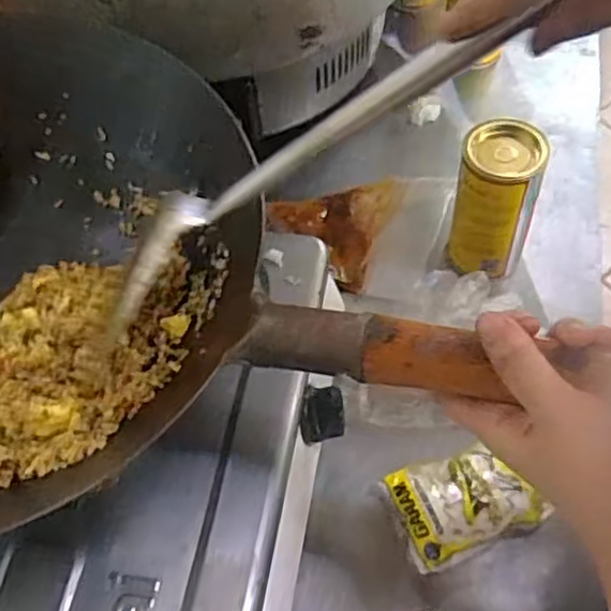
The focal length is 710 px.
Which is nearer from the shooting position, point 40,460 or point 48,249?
point 40,460

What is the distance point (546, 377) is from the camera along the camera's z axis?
32.7 cm

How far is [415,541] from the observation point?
0.54m

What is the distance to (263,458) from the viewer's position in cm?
49.8

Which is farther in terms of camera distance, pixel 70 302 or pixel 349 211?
pixel 349 211

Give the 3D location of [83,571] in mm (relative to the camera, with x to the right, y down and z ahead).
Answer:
(-139, 166, 443)

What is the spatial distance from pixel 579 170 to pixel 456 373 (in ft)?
1.64

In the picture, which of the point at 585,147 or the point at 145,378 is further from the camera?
the point at 585,147

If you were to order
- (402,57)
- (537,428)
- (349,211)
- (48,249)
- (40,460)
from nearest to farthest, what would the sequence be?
1. (537,428)
2. (40,460)
3. (48,249)
4. (349,211)
5. (402,57)

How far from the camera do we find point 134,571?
44.4cm

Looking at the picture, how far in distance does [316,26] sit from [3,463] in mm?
441

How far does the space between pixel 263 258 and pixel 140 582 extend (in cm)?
25.5

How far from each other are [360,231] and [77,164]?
0.909ft

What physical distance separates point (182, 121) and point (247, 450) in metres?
0.24

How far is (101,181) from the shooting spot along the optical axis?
55.1cm

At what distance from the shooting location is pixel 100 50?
1.743 feet

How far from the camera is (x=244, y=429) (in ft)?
1.64

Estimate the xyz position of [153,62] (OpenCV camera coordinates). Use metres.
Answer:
(-0.109, -0.175, 0.516)

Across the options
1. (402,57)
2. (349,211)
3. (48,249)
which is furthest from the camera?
(402,57)

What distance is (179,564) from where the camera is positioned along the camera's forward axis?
1.480 ft

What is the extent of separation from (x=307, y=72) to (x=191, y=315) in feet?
1.17

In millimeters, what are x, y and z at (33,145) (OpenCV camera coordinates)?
(-212, -125, 559)

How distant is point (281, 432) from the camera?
50.4 centimetres
